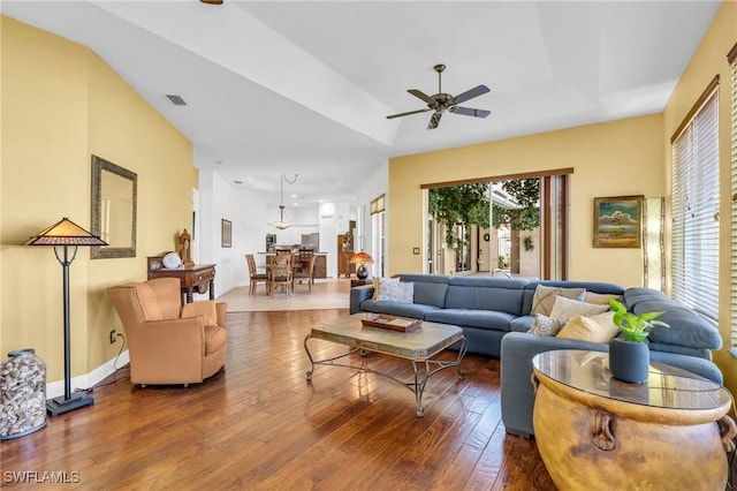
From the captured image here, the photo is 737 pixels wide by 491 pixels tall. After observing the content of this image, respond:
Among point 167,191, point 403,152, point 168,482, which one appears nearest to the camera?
point 168,482

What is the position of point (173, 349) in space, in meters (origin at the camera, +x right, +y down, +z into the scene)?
(-1.67, 0.89, 2.96)

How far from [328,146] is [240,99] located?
2010 millimetres

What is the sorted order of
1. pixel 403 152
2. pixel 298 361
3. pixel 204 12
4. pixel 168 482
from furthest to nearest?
1. pixel 403 152
2. pixel 298 361
3. pixel 204 12
4. pixel 168 482

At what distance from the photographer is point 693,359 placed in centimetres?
180

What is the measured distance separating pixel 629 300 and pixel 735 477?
1.50 metres

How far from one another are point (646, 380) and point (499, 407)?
1286 mm

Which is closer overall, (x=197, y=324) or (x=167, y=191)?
(x=197, y=324)

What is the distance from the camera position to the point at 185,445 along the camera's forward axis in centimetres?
214

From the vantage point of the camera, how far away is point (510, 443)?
2.16 m

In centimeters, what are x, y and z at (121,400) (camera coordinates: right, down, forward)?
(-199, 125, 278)

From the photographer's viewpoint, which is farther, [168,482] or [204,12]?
[204,12]

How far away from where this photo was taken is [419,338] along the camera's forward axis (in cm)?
288

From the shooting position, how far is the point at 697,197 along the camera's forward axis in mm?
3086

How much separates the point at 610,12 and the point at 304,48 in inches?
107

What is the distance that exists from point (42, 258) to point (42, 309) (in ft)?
1.32

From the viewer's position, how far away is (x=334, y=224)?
41.1ft

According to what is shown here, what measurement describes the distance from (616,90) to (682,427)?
12.4ft

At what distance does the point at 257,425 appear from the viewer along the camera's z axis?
238 centimetres

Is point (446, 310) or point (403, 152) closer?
point (446, 310)

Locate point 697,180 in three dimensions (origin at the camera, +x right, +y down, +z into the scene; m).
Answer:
(2.96, -0.59, 3.11)

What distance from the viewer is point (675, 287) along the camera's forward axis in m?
3.81

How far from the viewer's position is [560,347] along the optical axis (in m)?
2.08
